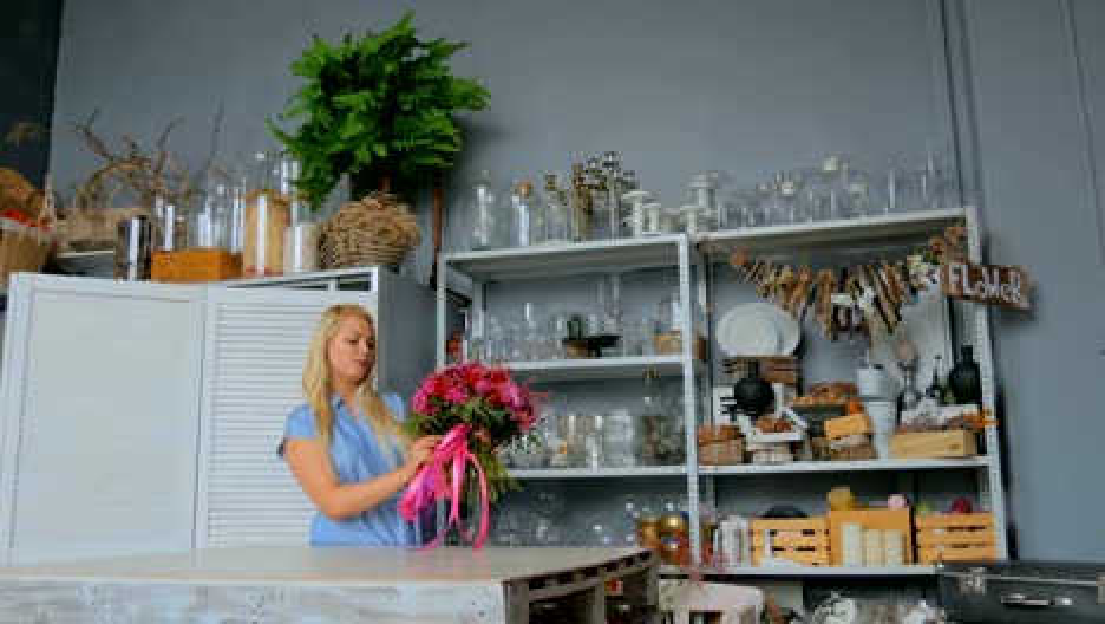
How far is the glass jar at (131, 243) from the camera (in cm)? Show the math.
Edges: (137, 214), (132, 280)
True size ≈ 25.8 cm
Size in the image = √((137 − 132)² + (280 − 214)²) = 66 px
Focal length ≈ 1070 px
Distance from the camera = focal length × true size ÷ size in the image = 1070 × 25.8 ÷ 66 = 418.3 cm
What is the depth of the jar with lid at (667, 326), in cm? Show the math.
Edges: (668, 293), (667, 354)
True size ≈ 21.4 cm
Size in the image = √((668 − 667)² + (354 − 293)²) = 61 px
Distance from the camera = focal length × true size ÷ size in the image = 1070 × 21.4 ÷ 61 = 375.4 cm
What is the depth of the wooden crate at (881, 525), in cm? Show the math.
Edges: (829, 537), (912, 535)
True size ≈ 25.9 cm
Size in the image = √((912 − 829)² + (537 − 535)²) = 83 px
Distance from the camera = focal length × true size ÷ size in the image = 1070 × 25.9 ÷ 83 = 333.9 cm
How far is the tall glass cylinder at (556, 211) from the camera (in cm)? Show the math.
Edges: (555, 173), (557, 241)
True size ≈ 24.9 cm
Size in the image = √((557 − 555)² + (241 − 173)²) = 68 px
Distance from the camera = focal length × true size ÷ size in the image = 1070 × 24.9 ÷ 68 = 391.8 cm
